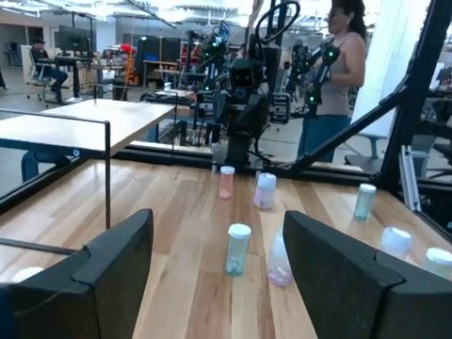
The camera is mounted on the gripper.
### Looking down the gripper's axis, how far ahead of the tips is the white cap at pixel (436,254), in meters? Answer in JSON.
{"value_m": 0.204}

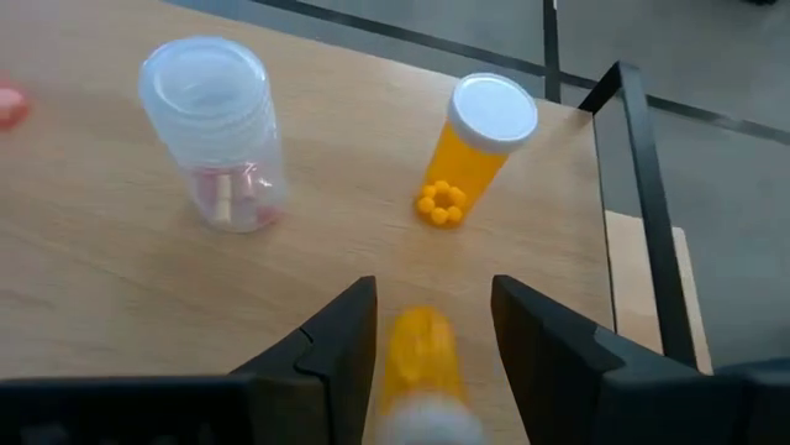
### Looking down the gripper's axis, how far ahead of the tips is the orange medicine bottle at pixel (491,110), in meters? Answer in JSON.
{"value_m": 0.023}

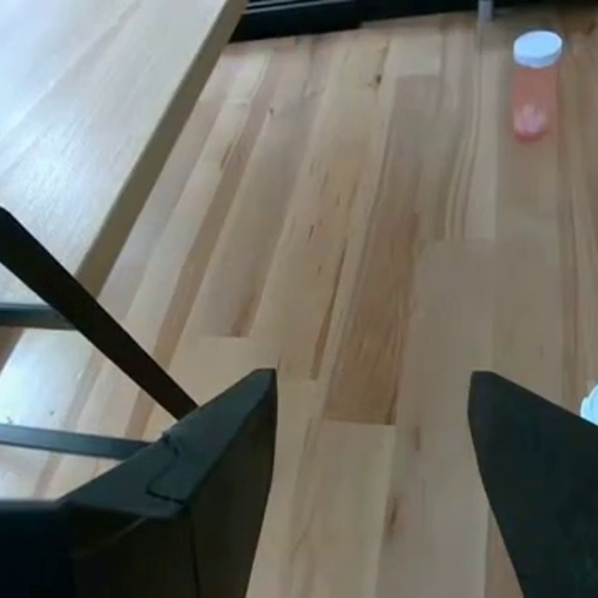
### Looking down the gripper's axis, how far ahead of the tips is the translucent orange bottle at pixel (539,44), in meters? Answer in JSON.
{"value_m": 0.246}

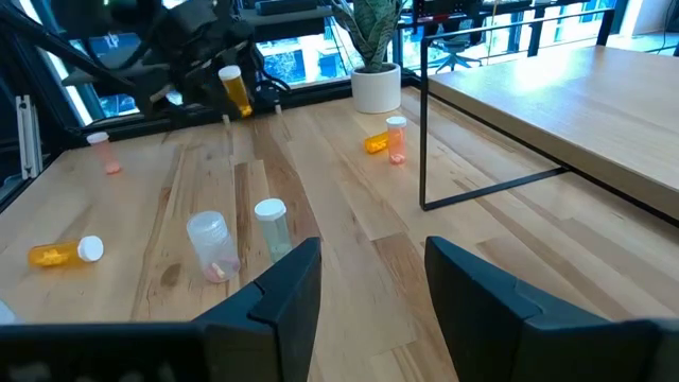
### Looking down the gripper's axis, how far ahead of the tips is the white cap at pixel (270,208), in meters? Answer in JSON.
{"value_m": 0.192}

